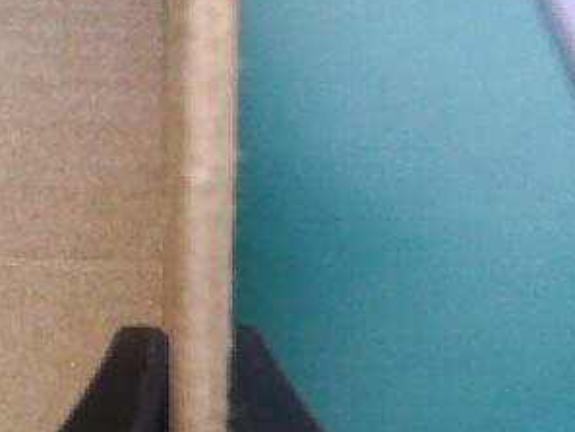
Query: Which sits in front relative to the camera, the spot at pixel (109,49) or the spot at pixel (132,374)?
A: the spot at pixel (109,49)
B: the spot at pixel (132,374)
Result: B
Query: From where this photo was taken, how far away is the spot at pixel (341,407)?
A: 36 centimeters
B: 20 centimeters
Result: B
Query: Where along the depth axis is the spot at pixel (76,339), counting from the camera?
A: 9 centimeters
B: 4 centimeters
C: 18 centimeters
D: 2 centimeters
Result: C
